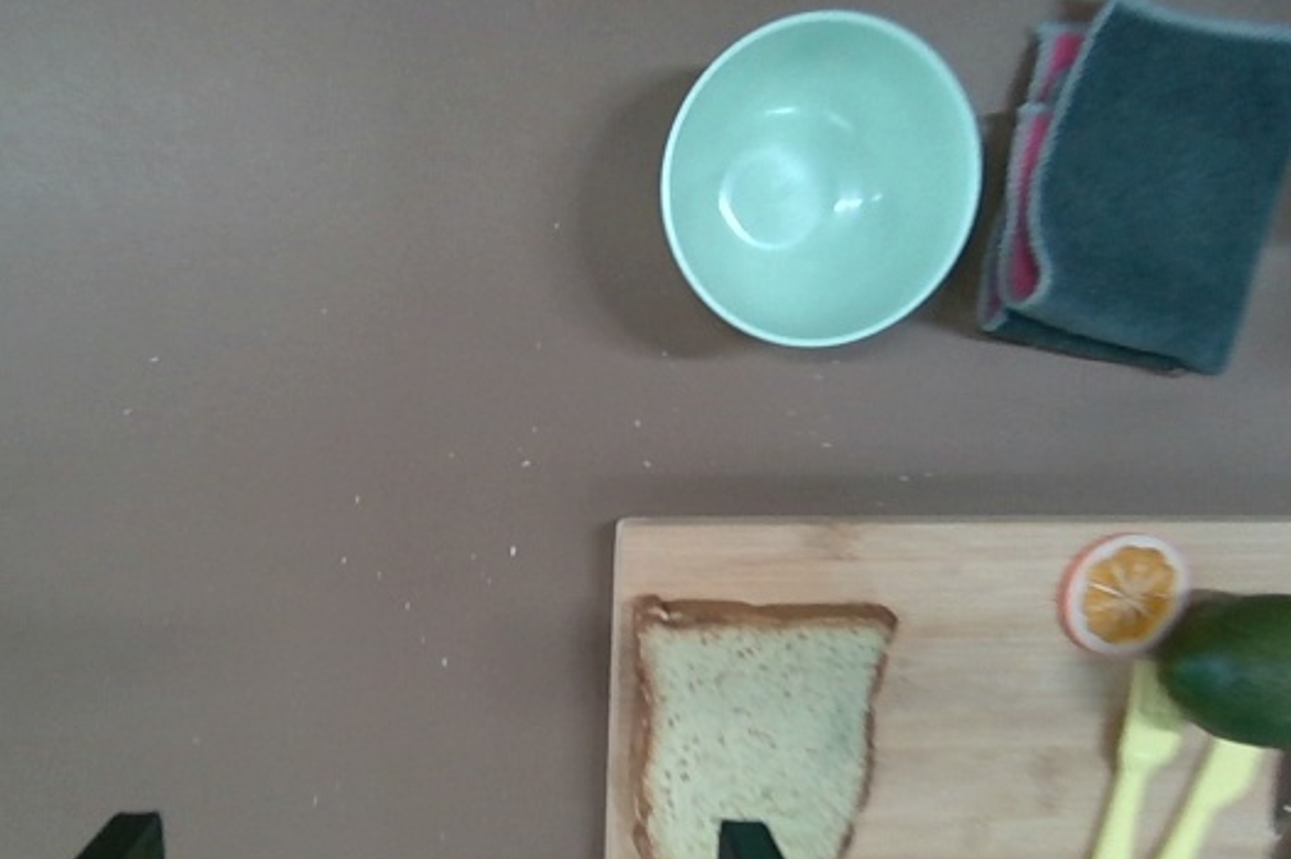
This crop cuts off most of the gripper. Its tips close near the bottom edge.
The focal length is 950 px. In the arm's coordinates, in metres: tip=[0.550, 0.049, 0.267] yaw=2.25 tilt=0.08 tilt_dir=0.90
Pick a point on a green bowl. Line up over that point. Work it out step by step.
Green bowl: at (818, 187)
Spot straight below the gripper: (470, 513)
Offset right in the image ≈ 0.145 m
Offset up in the image ≈ 0.138 m
Image right, in the arm's axes = (cos(yaw), sin(yaw)) = (cos(2.25), sin(2.25)) = (-0.628, 0.778)
Image up, in the arm's axes = (-sin(yaw), cos(yaw)) = (-0.778, -0.628)
Move = offset right · image right + offset up · image up = 0.145 · (-0.628, 0.778) + 0.138 · (-0.778, -0.628) = (-0.198, 0.026) m
New position = tip + move = (0.550, 0.049) + (-0.198, 0.026) = (0.352, 0.075) m
Length of the move = √((-0.198)² + 0.026²) = 0.200 m
Already lined up (within 0.02 m)? 0.200 ≥ 0.02, so no
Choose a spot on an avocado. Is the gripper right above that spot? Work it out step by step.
Avocado: at (1223, 658)
Spot straight below the gripper: (470, 513)
Offset right in the image ≈ 0.312 m
Offset up in the image ≈ -0.055 m
Image right, in the arm's axes = (cos(yaw), sin(yaw)) = (cos(2.25), sin(2.25)) = (-0.628, 0.778)
Image up, in the arm's axes = (-sin(yaw), cos(yaw)) = (-0.778, -0.628)
Move = offset right · image right + offset up · image up = 0.312 · (-0.628, 0.778) + (-0.055) · (-0.778, -0.628) = (-0.153, 0.277) m
New position = tip + move = (0.550, 0.049) + (-0.153, 0.277) = (0.397, 0.326) m
Length of the move = √((-0.153)² + 0.277²) = 0.316 m
Lined up (within 0.02 m)? 0.316 ≥ 0.02, so no
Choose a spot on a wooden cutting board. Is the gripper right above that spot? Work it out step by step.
Wooden cutting board: at (1000, 715)
Spot straight below the gripper: (470, 513)
Offset right in the image ≈ 0.246 m
Offset up in the image ≈ -0.100 m
Image right, in the arm's axes = (cos(yaw), sin(yaw)) = (cos(2.25), sin(2.25)) = (-0.628, 0.778)
Image up, in the arm's axes = (-sin(yaw), cos(yaw)) = (-0.778, -0.628)
Move = offset right · image right + offset up · image up = 0.246 · (-0.628, 0.778) + (-0.100) · (-0.778, -0.628) = (-0.077, 0.254) m
New position = tip + move = (0.550, 0.049) + (-0.077, 0.254) = (0.473, 0.303) m
Length of the move = √((-0.077)² + 0.254²) = 0.265 m
Lined up (within 0.02 m)? 0.265 ≥ 0.02, so no
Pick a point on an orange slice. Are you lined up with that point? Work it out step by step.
Orange slice: at (1125, 585)
Spot straight below the gripper: (470, 513)
Offset right in the image ≈ 0.295 m
Offset up in the image ≈ -0.035 m
Image right, in the arm's axes = (cos(yaw), sin(yaw)) = (cos(2.25), sin(2.25)) = (-0.628, 0.778)
Image up, in the arm's axes = (-sin(yaw), cos(yaw)) = (-0.778, -0.628)
Move = offset right · image right + offset up · image up = 0.295 · (-0.628, 0.778) + (-0.035) · (-0.778, -0.628) = (-0.158, 0.251) m
New position = tip + move = (0.550, 0.049) + (-0.158, 0.251) = (0.392, 0.300) m
Length of the move = √((-0.158)² + 0.251²) = 0.297 m
Lined up (within 0.02 m)? 0.297 ≥ 0.02, so no
